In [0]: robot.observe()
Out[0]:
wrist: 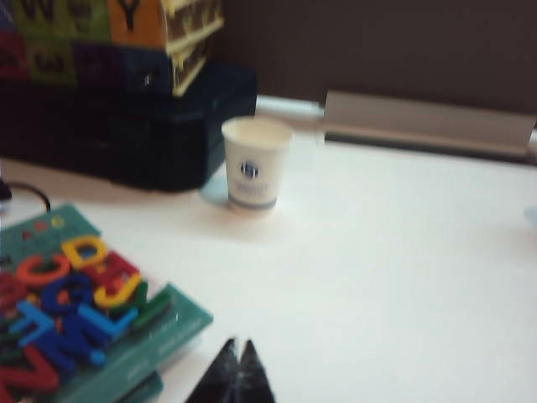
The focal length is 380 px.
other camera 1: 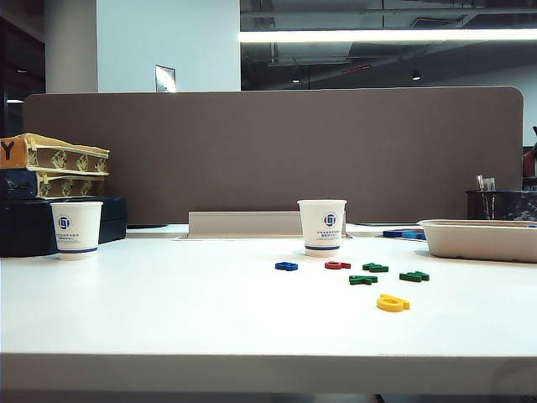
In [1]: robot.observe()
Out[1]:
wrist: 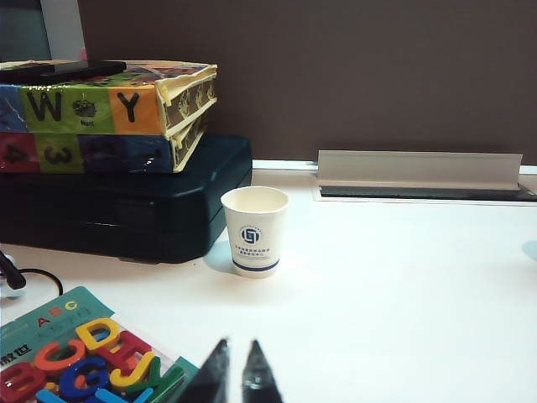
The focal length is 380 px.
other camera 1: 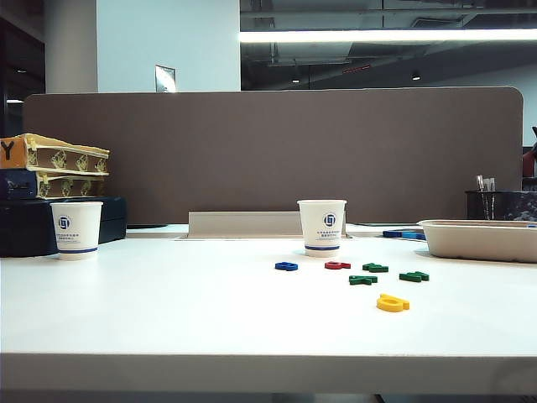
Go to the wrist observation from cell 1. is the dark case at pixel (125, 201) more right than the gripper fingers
No
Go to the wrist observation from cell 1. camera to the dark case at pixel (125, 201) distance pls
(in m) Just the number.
0.420
